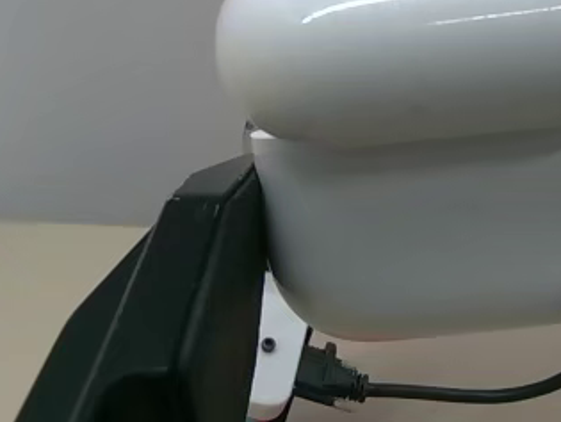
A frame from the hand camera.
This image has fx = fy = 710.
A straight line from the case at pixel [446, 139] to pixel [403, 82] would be 0.013 m long.
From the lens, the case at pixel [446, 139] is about 0.083 m away.
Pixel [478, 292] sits 0.090 m from the camera.
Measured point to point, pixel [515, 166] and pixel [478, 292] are 0.018 m apart.
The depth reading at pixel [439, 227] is 0.088 m.
